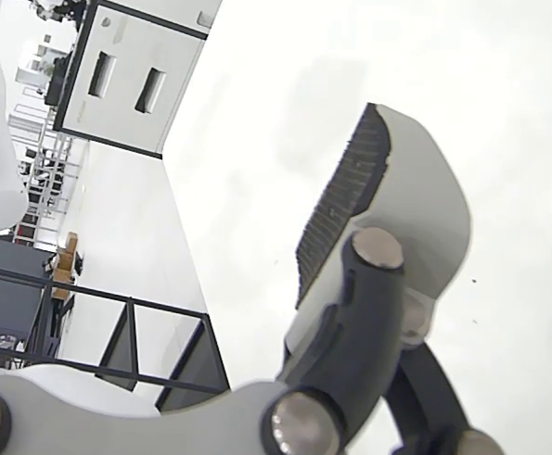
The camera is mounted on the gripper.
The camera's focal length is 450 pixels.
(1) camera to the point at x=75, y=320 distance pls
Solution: approx. 4400 mm
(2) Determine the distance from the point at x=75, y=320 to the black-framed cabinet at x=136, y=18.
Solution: approx. 4121 mm
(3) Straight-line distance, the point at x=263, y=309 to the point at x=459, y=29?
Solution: approx. 293 mm
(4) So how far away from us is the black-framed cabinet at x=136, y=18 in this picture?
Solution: approx. 931 mm
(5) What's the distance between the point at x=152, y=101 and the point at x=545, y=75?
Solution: approx. 943 mm
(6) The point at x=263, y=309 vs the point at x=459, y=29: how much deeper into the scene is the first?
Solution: approx. 143 mm
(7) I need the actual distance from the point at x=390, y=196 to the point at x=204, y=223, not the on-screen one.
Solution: approx. 544 mm
